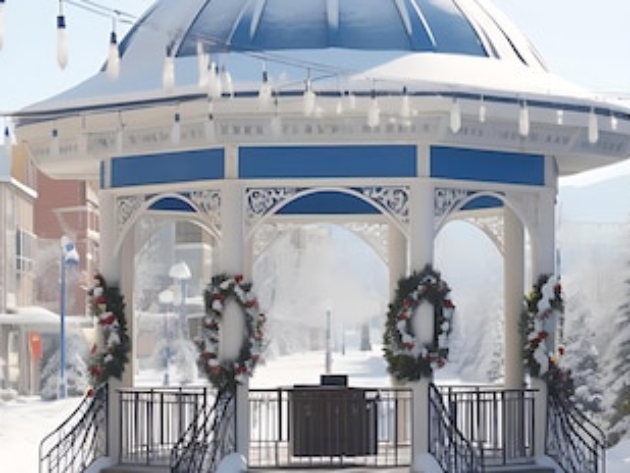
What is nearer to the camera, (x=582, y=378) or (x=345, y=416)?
(x=345, y=416)

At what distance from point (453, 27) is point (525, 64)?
120 cm

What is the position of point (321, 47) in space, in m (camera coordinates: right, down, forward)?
(0.08, -2.39, 21.98)

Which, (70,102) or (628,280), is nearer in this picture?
(70,102)

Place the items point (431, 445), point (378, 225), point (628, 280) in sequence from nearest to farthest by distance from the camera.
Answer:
point (431, 445), point (378, 225), point (628, 280)

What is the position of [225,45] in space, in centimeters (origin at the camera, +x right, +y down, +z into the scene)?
(-114, -242, 2207)

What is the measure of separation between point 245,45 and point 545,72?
4143 mm

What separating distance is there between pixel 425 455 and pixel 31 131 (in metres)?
6.76

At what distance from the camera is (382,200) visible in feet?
68.1

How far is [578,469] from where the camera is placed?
22.3m

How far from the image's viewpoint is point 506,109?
68.7 feet

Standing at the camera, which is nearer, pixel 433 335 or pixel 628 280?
pixel 433 335

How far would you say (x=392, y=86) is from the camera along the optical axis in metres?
20.5

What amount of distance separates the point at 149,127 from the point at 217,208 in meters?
1.41

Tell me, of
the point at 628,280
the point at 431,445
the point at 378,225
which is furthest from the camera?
the point at 628,280

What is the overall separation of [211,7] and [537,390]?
21.6 ft

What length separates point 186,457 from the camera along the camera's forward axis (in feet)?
65.9

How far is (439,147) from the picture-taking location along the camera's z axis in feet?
68.5

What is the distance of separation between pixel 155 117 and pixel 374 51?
2895 millimetres

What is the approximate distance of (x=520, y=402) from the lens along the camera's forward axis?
21.9 m

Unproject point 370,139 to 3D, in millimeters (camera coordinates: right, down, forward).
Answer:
(659, -1157, 20693)

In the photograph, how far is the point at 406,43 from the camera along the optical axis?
22.2m

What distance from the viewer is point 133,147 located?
21.8 m
